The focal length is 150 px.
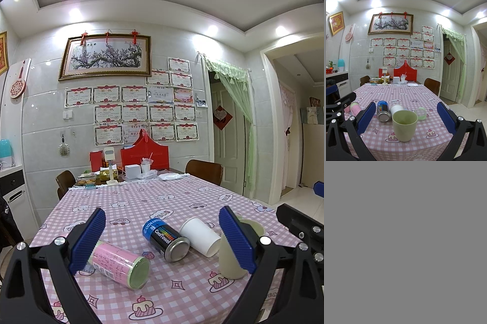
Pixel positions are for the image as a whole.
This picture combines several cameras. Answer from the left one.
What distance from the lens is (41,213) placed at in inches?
47.11

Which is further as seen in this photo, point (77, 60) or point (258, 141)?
point (258, 141)

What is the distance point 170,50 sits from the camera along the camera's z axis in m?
1.475

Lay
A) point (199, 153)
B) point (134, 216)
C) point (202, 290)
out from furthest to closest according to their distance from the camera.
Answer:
point (199, 153) > point (134, 216) > point (202, 290)

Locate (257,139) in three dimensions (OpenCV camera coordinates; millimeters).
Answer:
(1504, -361, 2065)

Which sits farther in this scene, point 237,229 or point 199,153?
point 199,153

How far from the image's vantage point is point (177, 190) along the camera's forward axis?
765 mm

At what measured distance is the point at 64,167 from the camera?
1261mm

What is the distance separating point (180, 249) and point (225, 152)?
95.93 inches

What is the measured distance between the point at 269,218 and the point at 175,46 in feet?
6.395

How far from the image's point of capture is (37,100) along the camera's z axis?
1.069m

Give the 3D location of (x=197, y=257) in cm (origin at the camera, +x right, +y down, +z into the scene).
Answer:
(8.0, 21.3, 29.0)

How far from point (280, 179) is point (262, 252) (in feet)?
8.460

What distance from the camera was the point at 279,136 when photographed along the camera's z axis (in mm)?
1748

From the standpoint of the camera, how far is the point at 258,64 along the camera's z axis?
67.36 inches

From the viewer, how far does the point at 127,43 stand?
1.290 m

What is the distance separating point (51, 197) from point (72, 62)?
1.403 metres
